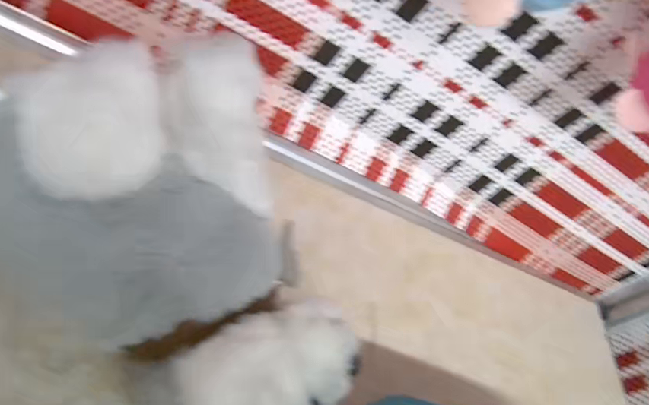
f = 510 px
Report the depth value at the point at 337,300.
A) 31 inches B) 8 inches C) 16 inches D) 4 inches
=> C)
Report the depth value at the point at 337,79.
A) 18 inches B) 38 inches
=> A)
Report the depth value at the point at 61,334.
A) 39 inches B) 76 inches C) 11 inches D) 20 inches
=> C)
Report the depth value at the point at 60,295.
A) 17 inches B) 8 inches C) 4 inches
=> B)
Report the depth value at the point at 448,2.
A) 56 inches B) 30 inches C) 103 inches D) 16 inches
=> D)
